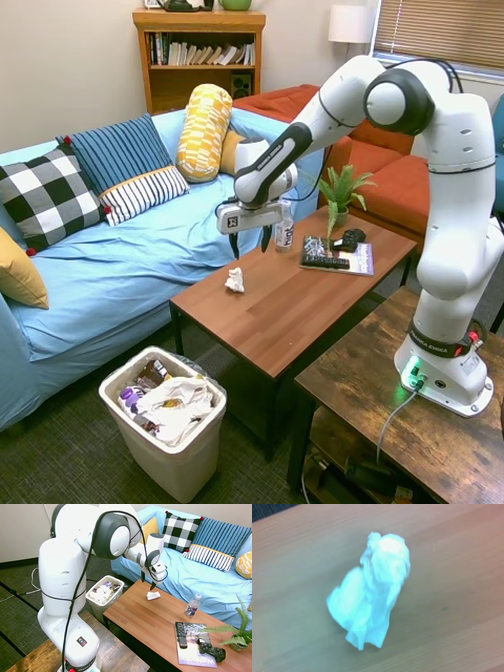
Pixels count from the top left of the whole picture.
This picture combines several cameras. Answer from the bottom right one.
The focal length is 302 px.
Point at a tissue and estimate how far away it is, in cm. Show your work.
Pixel: (370, 590)
Edge pixels: (343, 579), (397, 599)
Size in the image = √((397 − 343)² + (599 − 579)²) = 58 px
Real size ≈ 4.9 cm
Depth = focal length × real size / size in the image = 302 × 4.9 / 58 = 25.5 cm
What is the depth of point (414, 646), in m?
0.279
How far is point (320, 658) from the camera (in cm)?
28.0
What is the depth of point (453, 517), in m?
0.279
